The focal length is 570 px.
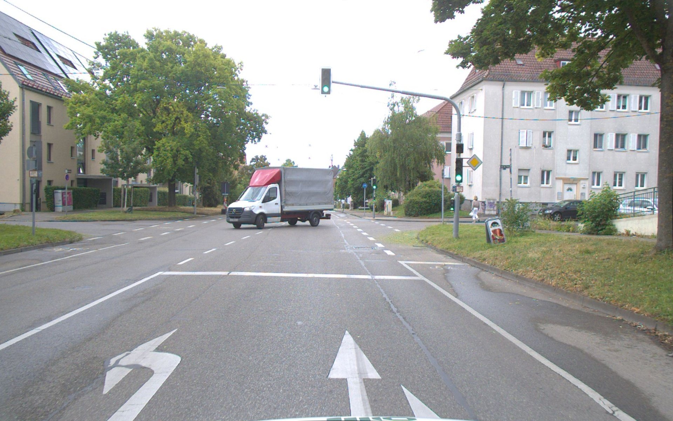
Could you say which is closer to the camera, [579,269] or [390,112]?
[579,269]

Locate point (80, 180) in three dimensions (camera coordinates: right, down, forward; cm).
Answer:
(-2436, -237, 5277)

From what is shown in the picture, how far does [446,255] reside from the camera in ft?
60.1

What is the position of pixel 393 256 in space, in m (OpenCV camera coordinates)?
(1.56, 1.44, 17.32)

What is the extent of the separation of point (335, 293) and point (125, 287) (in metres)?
3.83

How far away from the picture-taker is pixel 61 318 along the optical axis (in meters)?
7.41

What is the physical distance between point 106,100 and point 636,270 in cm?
4418

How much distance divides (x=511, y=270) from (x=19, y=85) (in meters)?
39.5

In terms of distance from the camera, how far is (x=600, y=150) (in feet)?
147

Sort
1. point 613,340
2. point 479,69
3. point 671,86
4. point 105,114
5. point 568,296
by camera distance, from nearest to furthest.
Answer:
point 613,340 < point 568,296 < point 479,69 < point 105,114 < point 671,86

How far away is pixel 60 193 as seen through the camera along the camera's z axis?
41506mm

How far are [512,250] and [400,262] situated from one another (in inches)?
120

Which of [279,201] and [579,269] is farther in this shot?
[279,201]

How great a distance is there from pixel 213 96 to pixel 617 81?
111 ft

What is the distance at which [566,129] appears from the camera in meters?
44.4

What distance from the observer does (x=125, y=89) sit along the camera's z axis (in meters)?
43.8

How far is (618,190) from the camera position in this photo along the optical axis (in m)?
21.6

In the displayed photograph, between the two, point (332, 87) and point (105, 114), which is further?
point (105, 114)

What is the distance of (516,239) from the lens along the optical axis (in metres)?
17.5

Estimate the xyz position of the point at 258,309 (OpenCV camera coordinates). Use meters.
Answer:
(-1.22, 1.42, 8.22)

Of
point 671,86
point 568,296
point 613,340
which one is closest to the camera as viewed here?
point 613,340

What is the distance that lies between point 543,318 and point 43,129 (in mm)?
44713

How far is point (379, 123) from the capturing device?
5758 cm
